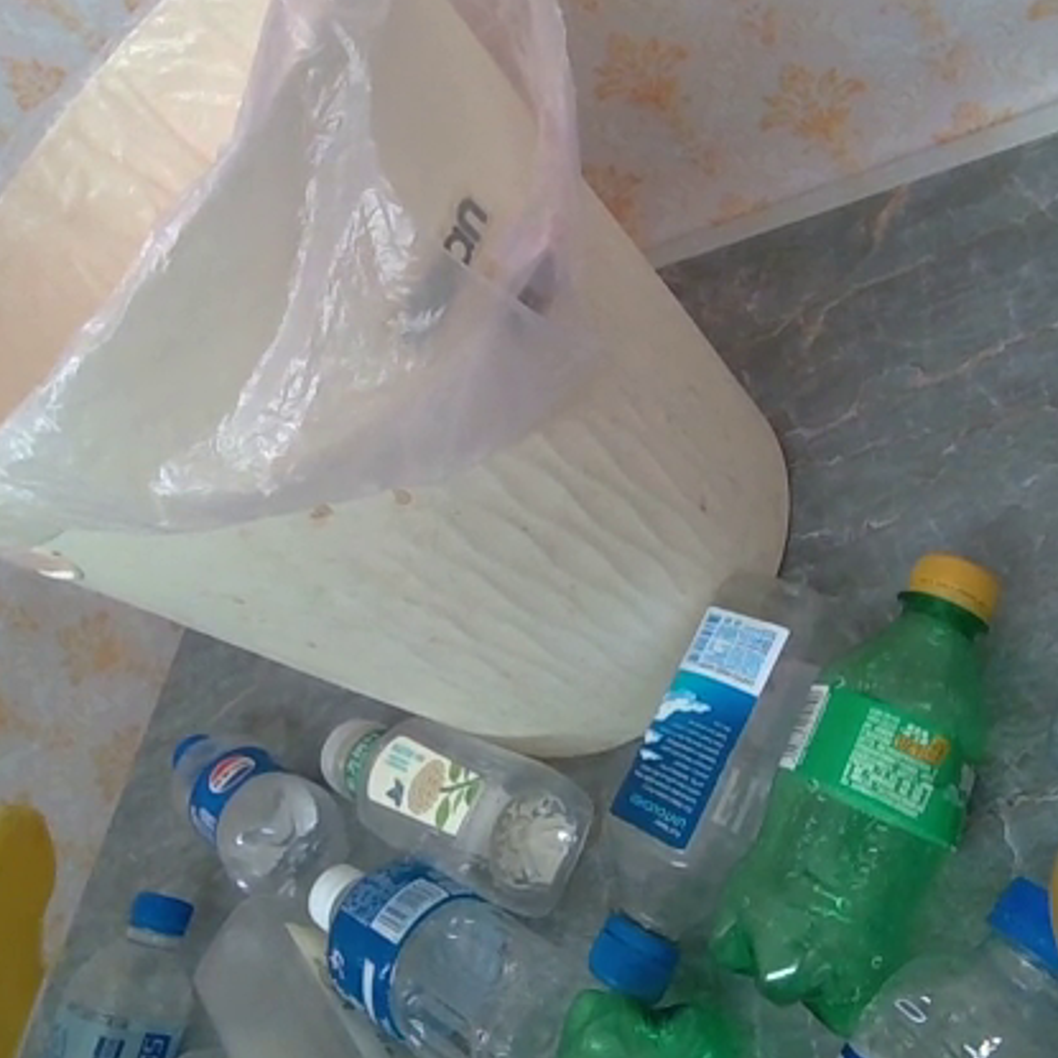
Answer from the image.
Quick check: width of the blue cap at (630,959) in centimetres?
The blue cap at (630,959) is approximately 2.9 cm in width.
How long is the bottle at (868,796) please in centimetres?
Measured along its longest side, the bottle at (868,796) is about 15.9 cm.
